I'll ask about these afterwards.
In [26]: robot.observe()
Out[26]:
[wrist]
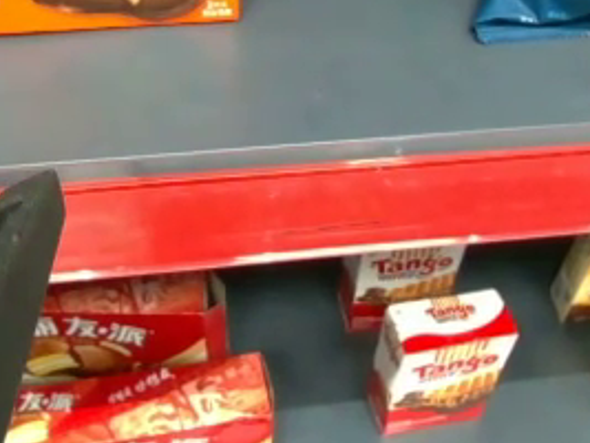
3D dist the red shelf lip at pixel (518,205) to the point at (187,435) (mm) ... 347
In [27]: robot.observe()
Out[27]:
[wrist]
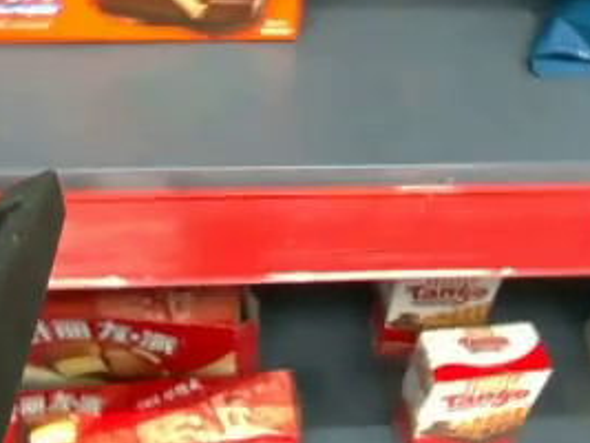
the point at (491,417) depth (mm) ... 631
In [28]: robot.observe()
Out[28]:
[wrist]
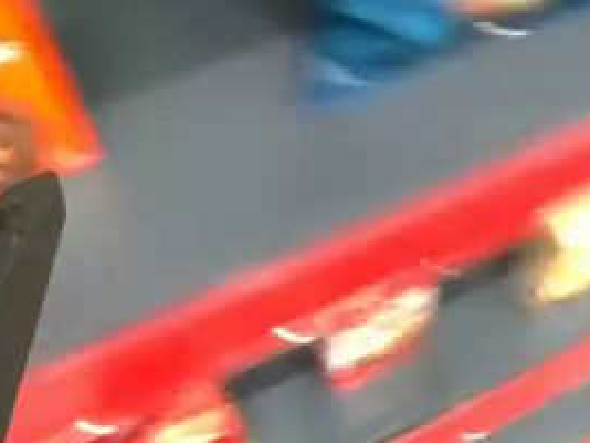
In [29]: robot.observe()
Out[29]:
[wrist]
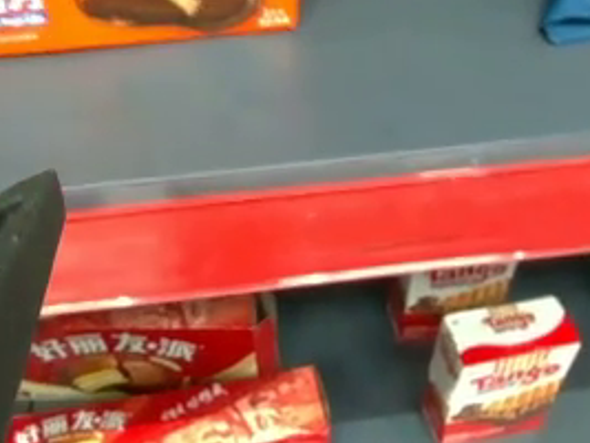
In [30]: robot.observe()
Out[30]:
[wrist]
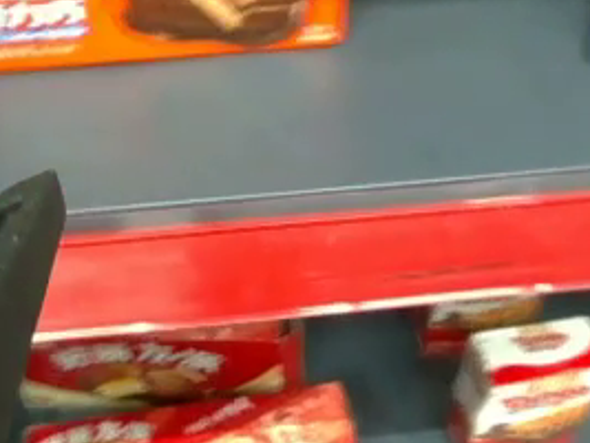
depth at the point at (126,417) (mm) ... 561
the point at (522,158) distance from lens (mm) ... 290
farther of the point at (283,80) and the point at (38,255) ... point at (283,80)
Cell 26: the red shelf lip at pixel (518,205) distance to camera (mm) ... 324
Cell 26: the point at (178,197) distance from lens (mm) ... 294
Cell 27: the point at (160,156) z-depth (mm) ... 307
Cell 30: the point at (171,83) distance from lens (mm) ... 333
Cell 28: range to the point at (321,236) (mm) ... 349
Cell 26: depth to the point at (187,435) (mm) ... 562
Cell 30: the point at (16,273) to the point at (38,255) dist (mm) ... 10
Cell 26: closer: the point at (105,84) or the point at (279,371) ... point at (105,84)
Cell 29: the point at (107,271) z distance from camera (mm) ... 284
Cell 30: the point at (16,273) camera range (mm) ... 105
